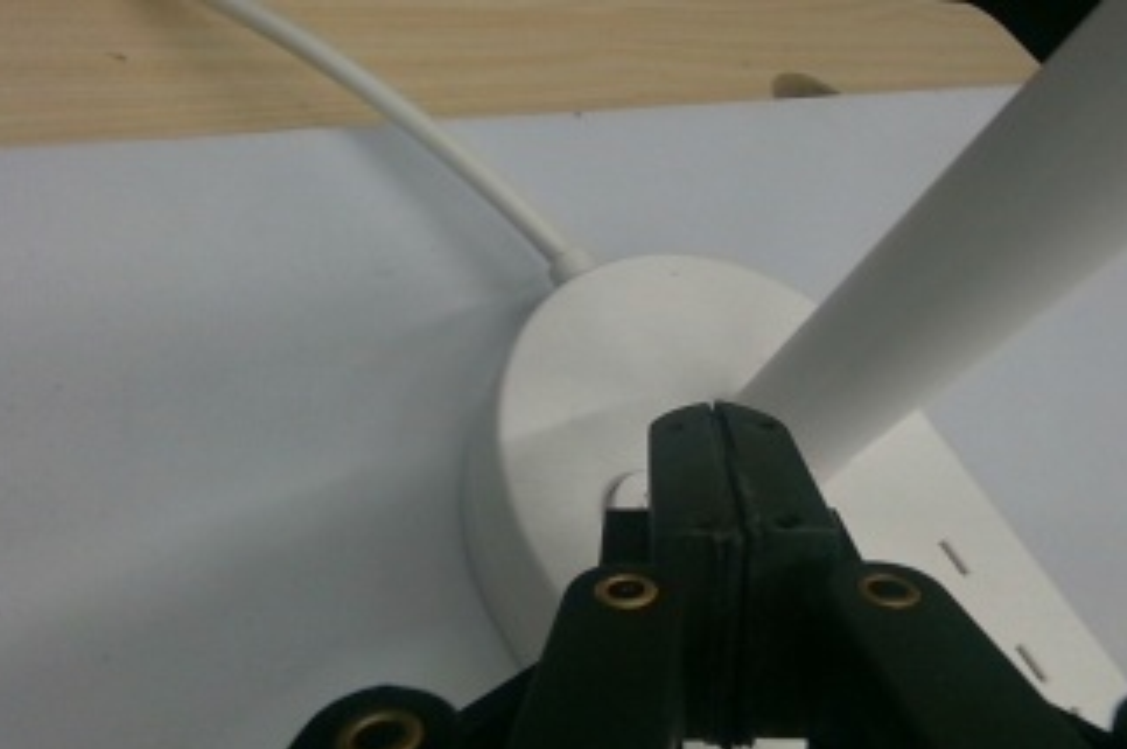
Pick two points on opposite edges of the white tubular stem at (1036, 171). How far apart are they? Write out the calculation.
Actual size ≈ 2.0 cm
Edges: (999, 121), (1104, 261)
Apparent size = sqrt((1104 - 999)^2 + (261 - 121)^2) = 175 px
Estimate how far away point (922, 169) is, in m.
0.291
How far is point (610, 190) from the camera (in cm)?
21.4
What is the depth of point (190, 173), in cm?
16.1
